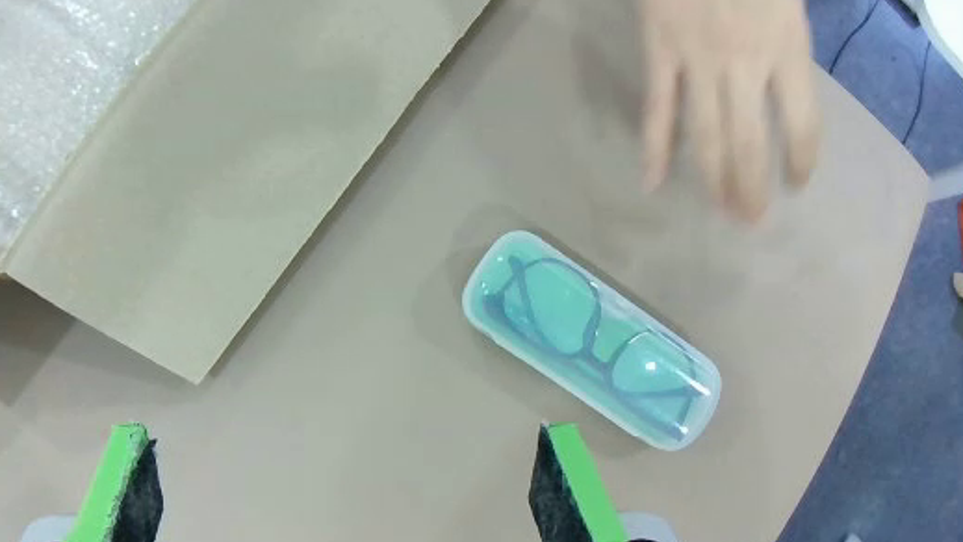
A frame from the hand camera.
With the gripper opened to 1 inch, will the mint green case fit between the fingers? Format: JSON
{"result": false}
From this vantage point, how far off is the box, in inches? Format: JSON
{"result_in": 12.6}
Estimate the true distance between the box at (156, 240) and the mint green case at (531, 299). [inches] Format: JSON
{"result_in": 7.8}
What's the camera's distance to the mint green case, in inches? Format: JSON
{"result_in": 14.0}
